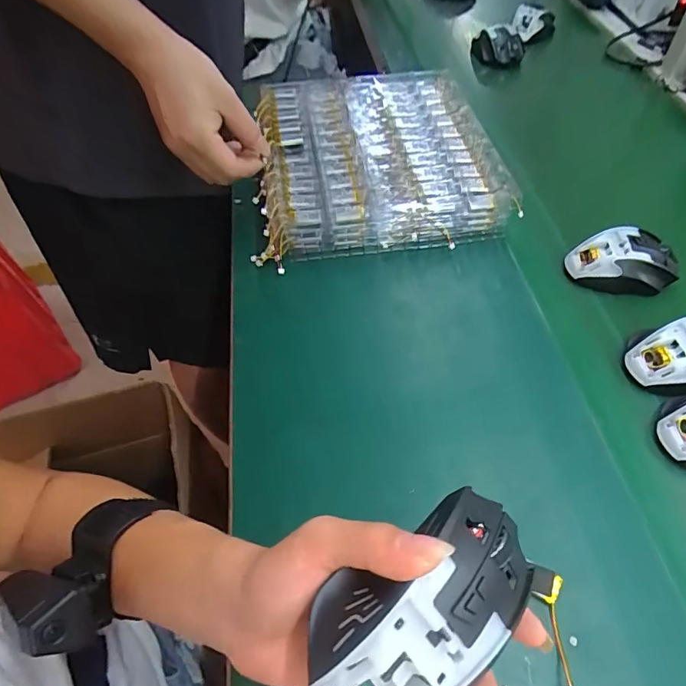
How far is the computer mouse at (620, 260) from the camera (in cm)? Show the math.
Edge pixels: (563, 259), (678, 266)
Actual size ≈ 12.1 cm
Size in pixels = √((678 - 563)² + (266 - 259)²) = 115 px
Focal length ≈ 450 px
Distance from the camera = focal length · actual size / size in pixels = 450 · 12.1 / 115 = 47.3 cm
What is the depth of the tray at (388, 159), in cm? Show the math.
Edge pixels: (258, 195), (521, 194)
Actual size ≈ 31.3 cm
Size in pixels = √((521 - 258)² + (195 - 194)²) = 263 px
Distance from the camera = focal length · actual size / size in pixels = 450 · 31.3 / 263 = 53.6 cm
